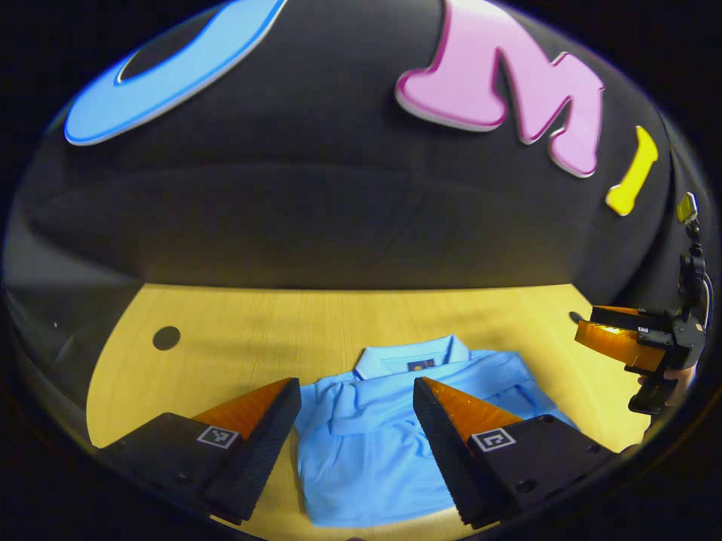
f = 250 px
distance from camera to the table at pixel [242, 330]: 316 mm.
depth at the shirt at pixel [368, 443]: 191 mm.
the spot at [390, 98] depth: 147 mm.
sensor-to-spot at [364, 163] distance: 197 mm.
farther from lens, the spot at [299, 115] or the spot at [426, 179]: The spot at [426, 179].
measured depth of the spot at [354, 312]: 374 mm.
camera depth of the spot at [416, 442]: 194 mm.
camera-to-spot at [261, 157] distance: 177 mm.
